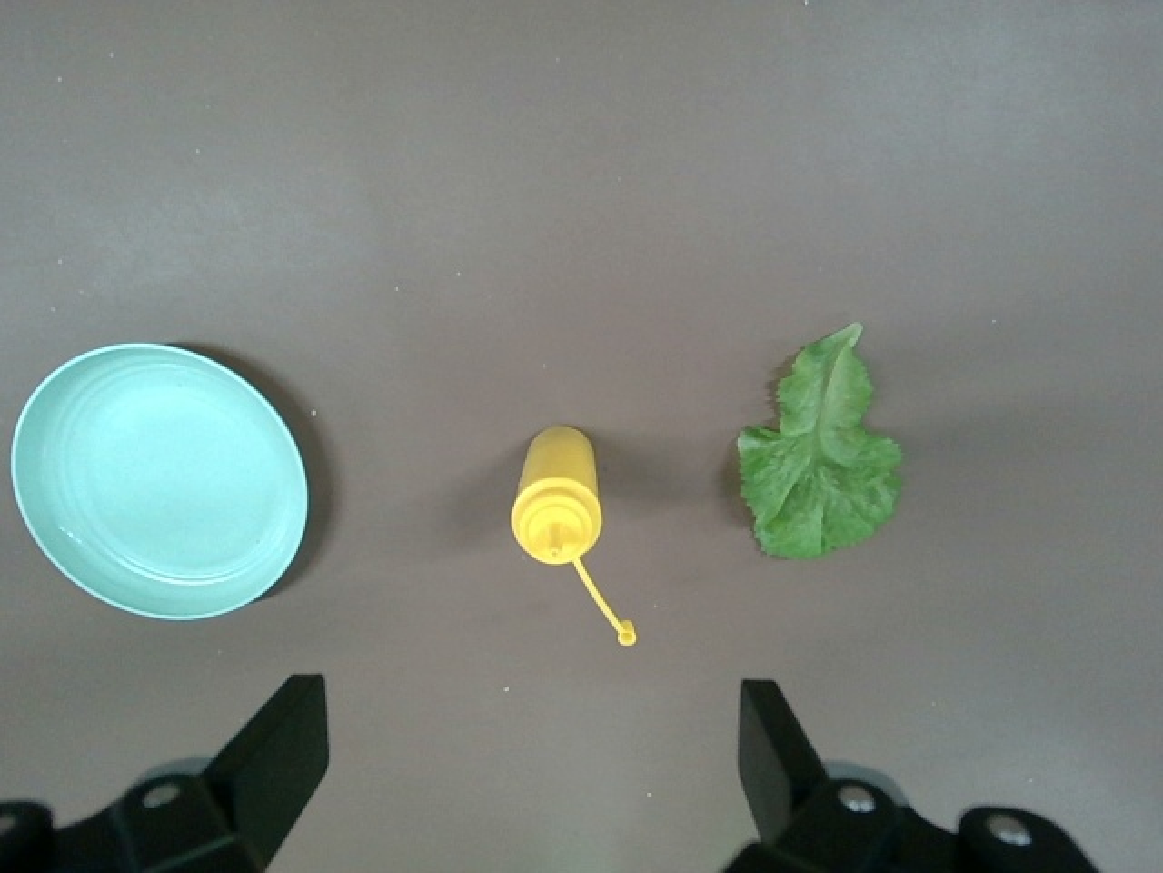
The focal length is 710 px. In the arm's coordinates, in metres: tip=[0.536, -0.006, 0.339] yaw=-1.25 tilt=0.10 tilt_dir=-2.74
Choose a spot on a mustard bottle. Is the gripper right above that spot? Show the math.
Mustard bottle: pixel (555, 495)
Where the gripper would land: (561, 422)
Error right in the picture ≈ -0.001 m
Error up in the picture ≈ -0.011 m
Picture right, in the arm's axes = (cos(yaw), sin(yaw)) = (cos(-1.25), sin(-1.25)) = (0.315, -0.949)
Picture up, in the arm's axes = (-sin(yaw), cos(yaw)) = (0.949, 0.315)
Move = error right × picture right + error up × picture up = -0.001 × (0.315, -0.949) + (-0.011) × (0.949, 0.315) = (-0.011, -0.003) m
Target = tip + move = (0.536, -0.006) + (-0.011, -0.003) = (0.525, -0.009) m
Distance to move = √((-0.011)² + (-0.003)²) = 0.011 m
Lined up (within 0.02 m)? 0.011 < 0.02, so yes
